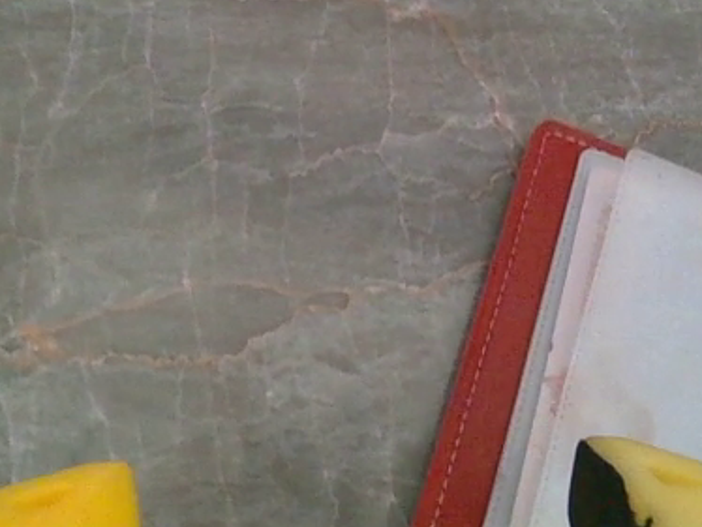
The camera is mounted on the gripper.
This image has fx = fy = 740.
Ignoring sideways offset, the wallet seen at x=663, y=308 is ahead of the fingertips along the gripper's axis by 6.9 cm.
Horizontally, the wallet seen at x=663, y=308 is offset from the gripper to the right.
